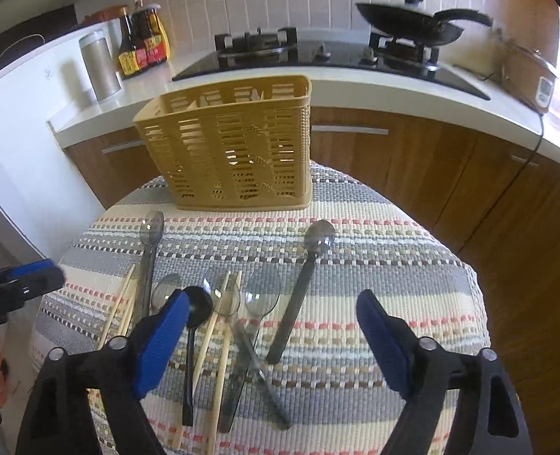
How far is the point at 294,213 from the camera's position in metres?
0.29

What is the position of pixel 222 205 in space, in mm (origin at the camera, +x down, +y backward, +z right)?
(-28, -304, -73)

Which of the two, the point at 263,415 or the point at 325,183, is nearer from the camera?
the point at 263,415

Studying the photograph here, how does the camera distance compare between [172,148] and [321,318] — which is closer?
[321,318]

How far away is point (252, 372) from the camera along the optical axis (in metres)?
0.19

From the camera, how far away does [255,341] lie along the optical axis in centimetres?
20.4

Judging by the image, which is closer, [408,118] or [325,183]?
[325,183]

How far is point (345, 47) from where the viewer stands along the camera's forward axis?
1.732ft

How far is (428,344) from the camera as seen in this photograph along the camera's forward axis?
0.07 m

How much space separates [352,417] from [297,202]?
0.24 m

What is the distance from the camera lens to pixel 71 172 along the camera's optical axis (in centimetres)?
47.4

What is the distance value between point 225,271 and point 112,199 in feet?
1.88

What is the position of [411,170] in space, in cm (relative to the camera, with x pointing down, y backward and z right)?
(-12.8, -47.3, 29.1)

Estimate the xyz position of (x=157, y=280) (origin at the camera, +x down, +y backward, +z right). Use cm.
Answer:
(6.0, -24.6, -13.9)

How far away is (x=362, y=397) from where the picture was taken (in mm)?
164

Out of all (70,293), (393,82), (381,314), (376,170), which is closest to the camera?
(381,314)

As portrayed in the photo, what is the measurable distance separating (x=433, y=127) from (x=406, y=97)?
10.3 centimetres

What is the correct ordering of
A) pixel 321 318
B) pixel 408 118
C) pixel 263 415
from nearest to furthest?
pixel 263 415 < pixel 321 318 < pixel 408 118

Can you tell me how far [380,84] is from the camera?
0.32 metres

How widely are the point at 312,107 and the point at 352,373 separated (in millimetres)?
386

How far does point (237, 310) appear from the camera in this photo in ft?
0.73

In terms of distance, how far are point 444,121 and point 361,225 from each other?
30.1 centimetres

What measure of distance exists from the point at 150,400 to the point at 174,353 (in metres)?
0.06
